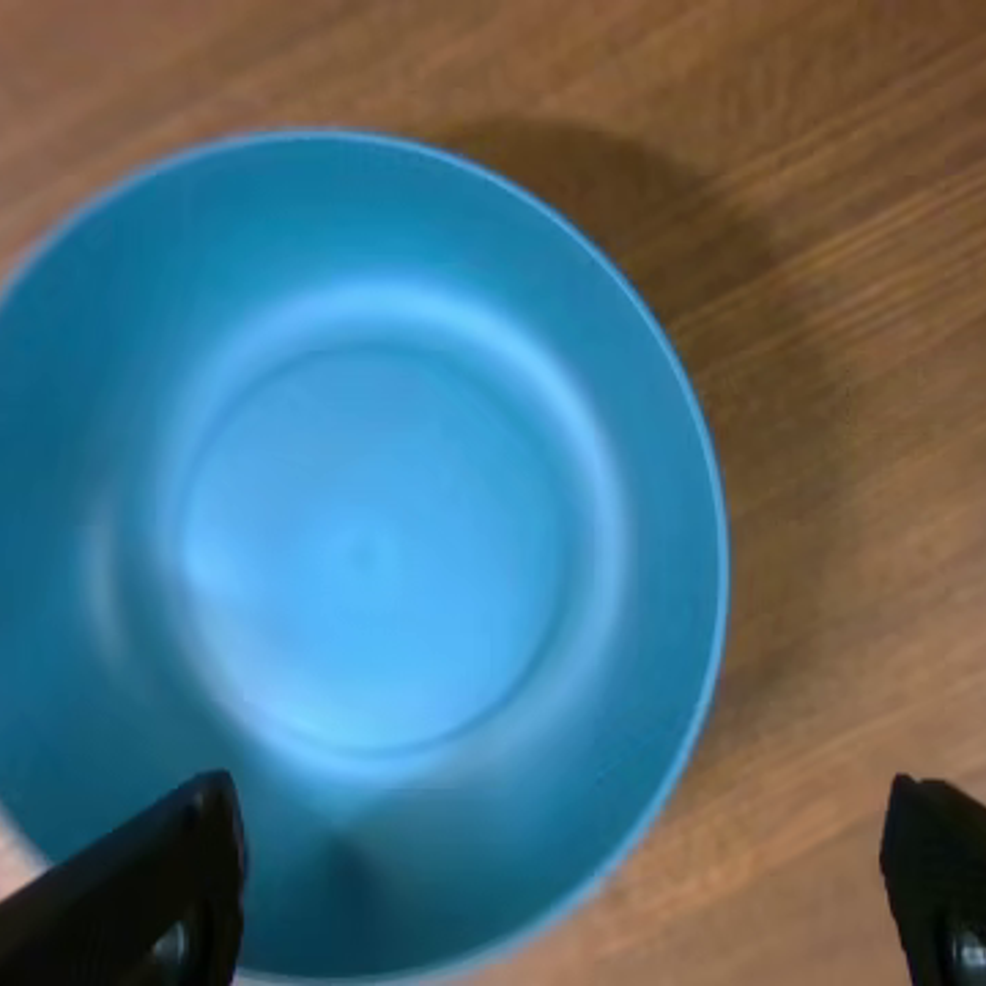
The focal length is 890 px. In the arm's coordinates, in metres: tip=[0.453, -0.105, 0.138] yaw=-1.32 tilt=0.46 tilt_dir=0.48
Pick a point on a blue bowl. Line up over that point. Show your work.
Blue bowl: at (324, 529)
Spot straight below the gripper: (647, 633)
Offset right in the image ~ -0.096 m
Offset up in the image ~ 0.026 m
Image right, in the arm's axes = (cos(yaw), sin(yaw)) = (cos(-1.32), sin(-1.32)) = (0.248, -0.969)
Image up, in the arm's axes = (-sin(yaw), cos(yaw)) = (0.969, 0.248)
Move = offset right * image right + offset up * image up = -0.096 * (0.248, -0.969) + 0.026 * (0.969, 0.248) = (0.001, 0.099) m
New position = tip + move = (0.453, -0.105) + (0.001, 0.099) = (0.454, -0.006) m
Length of the move = sqrt(0.001**2 + 0.099**2) = 0.099 m
Lined up already (within 0.02 m)? 0.099 >= 0.02, so no
